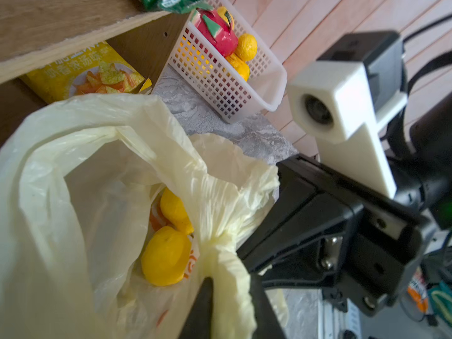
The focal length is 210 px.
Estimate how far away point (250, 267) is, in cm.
12.1
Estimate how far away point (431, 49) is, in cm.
47.3
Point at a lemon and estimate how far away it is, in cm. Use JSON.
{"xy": [166, 254], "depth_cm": 22.7}
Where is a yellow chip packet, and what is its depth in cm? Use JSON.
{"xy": [94, 71], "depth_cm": 26.6}
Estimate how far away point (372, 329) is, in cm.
45.0
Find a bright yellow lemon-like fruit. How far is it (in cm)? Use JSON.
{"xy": [246, 51], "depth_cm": 50.9}
